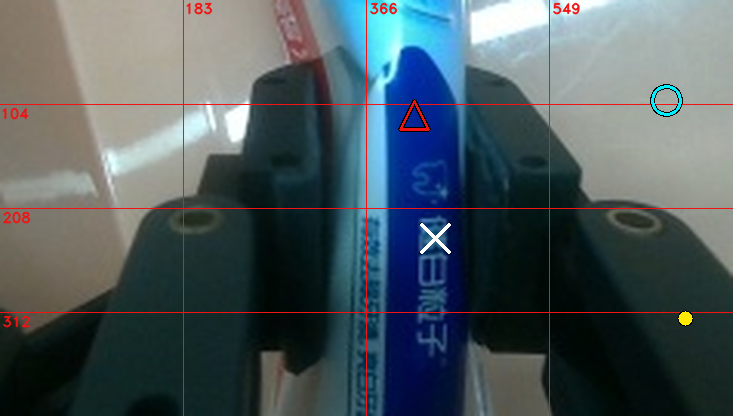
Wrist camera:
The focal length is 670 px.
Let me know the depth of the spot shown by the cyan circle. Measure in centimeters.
11.6 centimetres.
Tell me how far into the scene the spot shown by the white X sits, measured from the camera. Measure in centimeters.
8.6 centimetres.
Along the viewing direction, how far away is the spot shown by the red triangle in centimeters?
8.5 centimetres.
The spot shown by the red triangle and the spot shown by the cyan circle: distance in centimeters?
5.5 centimetres.
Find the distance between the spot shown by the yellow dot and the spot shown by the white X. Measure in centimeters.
3.1 centimetres.
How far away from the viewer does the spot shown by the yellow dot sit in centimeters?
6.2 centimetres.
